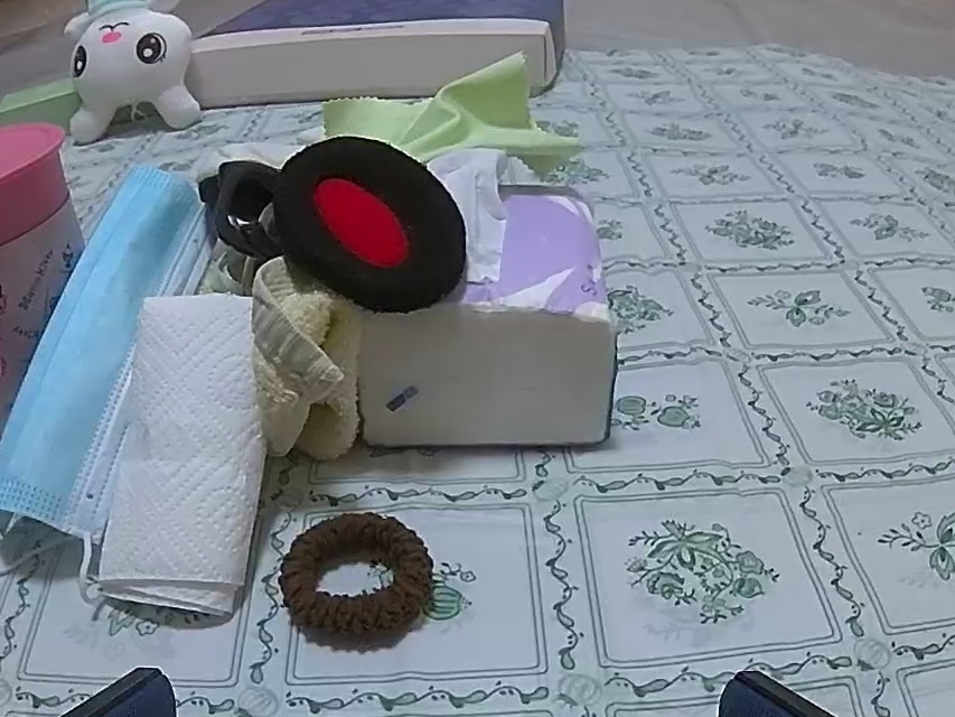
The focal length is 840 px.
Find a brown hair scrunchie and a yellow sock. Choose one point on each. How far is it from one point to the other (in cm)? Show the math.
Brown hair scrunchie: pixel (355, 583), depth ≈ 29.0 cm
Yellow sock: pixel (305, 364), depth ≈ 27.7 cm
Difference in the image plane ≈ 7.7 cm
Depth difference = 29.0 − 27.7 = 1.3 cm
Distance = √(difference in the image plane² + depth difference²) = √(7.7² + 1.3²) = 7.8 cm
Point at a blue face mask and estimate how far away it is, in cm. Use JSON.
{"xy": [92, 353], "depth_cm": 30.5}
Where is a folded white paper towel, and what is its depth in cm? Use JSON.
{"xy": [187, 448], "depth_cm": 28.6}
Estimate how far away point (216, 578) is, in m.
0.277
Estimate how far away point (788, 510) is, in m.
0.301
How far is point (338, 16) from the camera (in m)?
0.753
